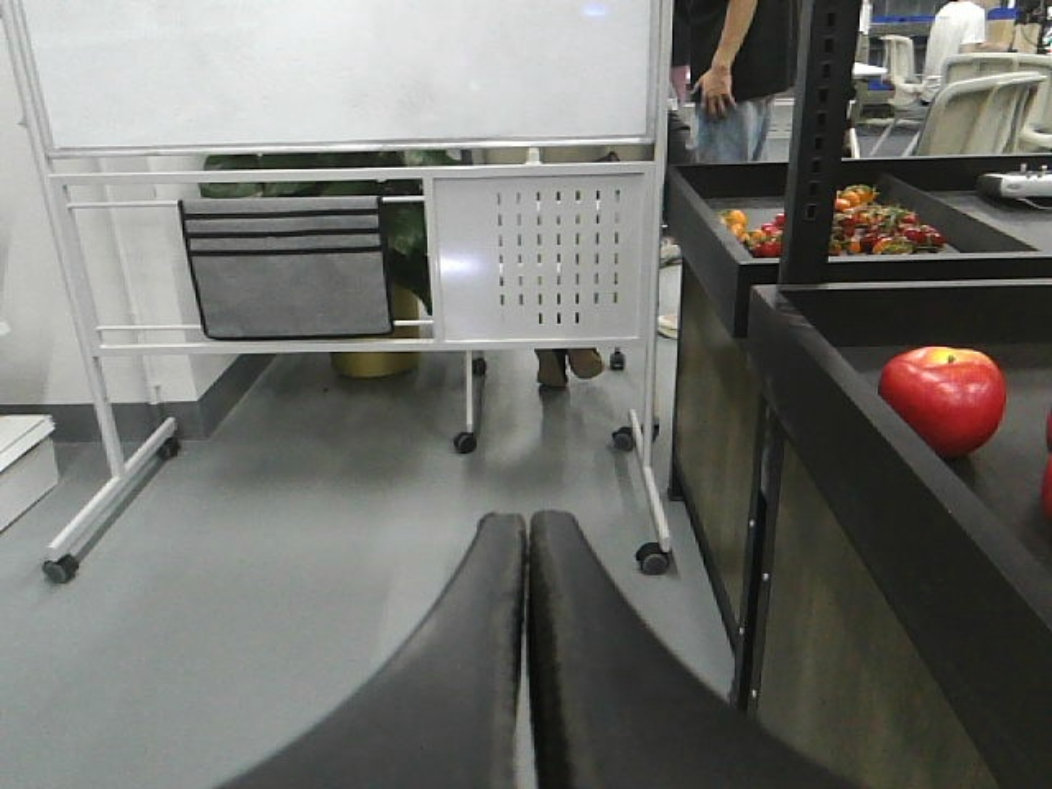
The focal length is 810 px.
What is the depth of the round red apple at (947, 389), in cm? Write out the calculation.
Physical span ≈ 9.2 cm
Opposite edges: (909, 351), (992, 434)
Span in the image = √((992 − 909)² + (434 − 351)²) = 117 px
Depth = focal length × physical span / span in the image = 810 × 9.2 / 117 = 63.7 cm
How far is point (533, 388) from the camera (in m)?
2.50
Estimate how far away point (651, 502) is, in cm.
170.8
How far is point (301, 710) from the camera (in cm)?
134.3
